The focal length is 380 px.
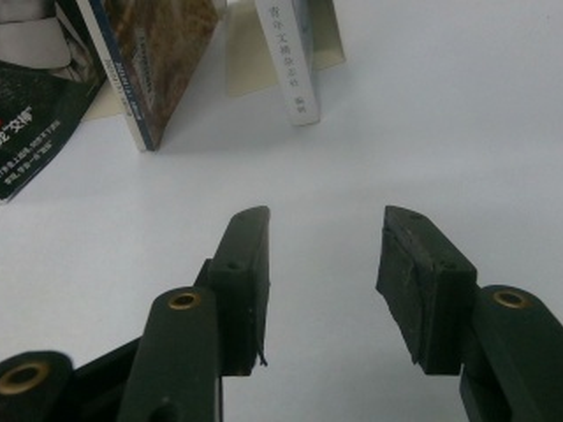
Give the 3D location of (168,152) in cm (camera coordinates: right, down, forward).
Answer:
(-7.5, -3.9, 25.4)

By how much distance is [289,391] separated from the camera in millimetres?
144

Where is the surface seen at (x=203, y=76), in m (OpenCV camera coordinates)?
(-0.060, -0.103, 0.295)

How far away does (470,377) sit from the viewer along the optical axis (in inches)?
2.64

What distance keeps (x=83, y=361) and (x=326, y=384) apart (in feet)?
0.382

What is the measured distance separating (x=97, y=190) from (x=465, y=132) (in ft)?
0.735

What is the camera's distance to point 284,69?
198 millimetres

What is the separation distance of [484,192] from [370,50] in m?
0.133

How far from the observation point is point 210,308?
6.7 cm

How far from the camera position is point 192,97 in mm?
283

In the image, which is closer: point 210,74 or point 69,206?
point 69,206

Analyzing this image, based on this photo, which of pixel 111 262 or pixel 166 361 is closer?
pixel 166 361

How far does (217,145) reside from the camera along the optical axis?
0.796 ft

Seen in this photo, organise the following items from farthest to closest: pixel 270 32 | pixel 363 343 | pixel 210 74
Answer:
pixel 210 74 > pixel 270 32 > pixel 363 343

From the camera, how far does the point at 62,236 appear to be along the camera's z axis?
239mm

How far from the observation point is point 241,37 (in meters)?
0.311

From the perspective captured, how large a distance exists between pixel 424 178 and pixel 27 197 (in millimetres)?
266

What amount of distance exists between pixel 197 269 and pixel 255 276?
0.397 feet

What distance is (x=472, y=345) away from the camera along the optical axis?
0.220ft

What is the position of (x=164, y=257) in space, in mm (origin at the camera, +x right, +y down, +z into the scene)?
(-61, 25, 203)

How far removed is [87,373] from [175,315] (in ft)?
0.052

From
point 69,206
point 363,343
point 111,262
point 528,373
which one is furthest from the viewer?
point 69,206
